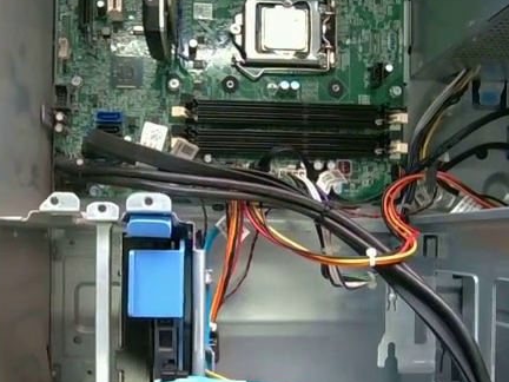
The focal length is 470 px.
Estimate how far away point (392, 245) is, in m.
0.336
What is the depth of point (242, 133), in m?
0.318
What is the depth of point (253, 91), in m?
0.326
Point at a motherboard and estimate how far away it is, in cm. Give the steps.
Pixel: (225, 59)
Endpoints: (55, 77), (403, 77)
Span in the image = 403 − 55 = 348 px
Actual span ≈ 24.4 cm
Depth = focal length × actual span ÷ span in the image = 470 × 24.4 ÷ 348 = 33.0 cm
